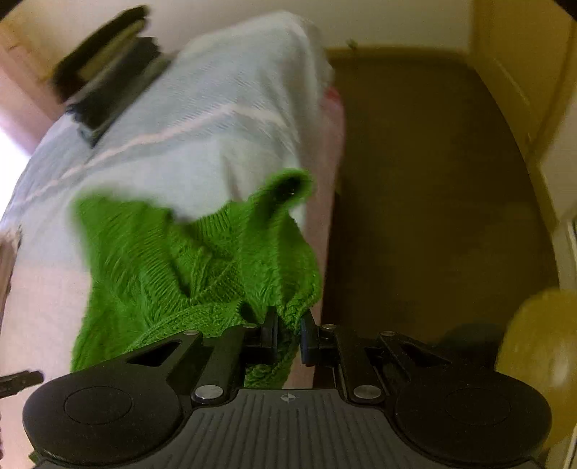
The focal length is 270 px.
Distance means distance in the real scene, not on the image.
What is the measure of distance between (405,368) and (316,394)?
0.027m

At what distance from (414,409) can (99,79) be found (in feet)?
2.541

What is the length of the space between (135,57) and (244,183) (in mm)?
579

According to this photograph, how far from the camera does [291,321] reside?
0.383 feet

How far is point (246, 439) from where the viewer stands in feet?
0.140

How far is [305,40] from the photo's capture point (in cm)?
45.7

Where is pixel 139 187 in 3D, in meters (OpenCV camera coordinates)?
(-0.212, -0.090, 0.358)

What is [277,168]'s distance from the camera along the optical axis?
1.082ft

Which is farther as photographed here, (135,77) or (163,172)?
(135,77)

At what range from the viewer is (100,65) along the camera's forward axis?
1.455 ft

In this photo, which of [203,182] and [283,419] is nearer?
[283,419]

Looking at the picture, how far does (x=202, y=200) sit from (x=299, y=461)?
0.297 metres

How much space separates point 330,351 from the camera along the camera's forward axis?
0.089 meters

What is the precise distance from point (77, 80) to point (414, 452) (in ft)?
2.565

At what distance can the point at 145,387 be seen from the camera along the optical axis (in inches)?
2.15

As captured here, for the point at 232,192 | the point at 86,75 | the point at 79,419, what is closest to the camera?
the point at 79,419

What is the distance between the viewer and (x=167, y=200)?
1.056 ft

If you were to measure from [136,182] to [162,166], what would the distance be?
0.175 ft

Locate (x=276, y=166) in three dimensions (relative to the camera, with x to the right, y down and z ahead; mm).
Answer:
(-5, -102, 331)

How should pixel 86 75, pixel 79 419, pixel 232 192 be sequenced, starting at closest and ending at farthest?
pixel 79 419
pixel 232 192
pixel 86 75

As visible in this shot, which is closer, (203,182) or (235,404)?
(235,404)

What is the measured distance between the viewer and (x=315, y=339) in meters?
0.095

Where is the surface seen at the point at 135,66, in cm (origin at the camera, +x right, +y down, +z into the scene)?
(-38.2, -47.6, 51.3)
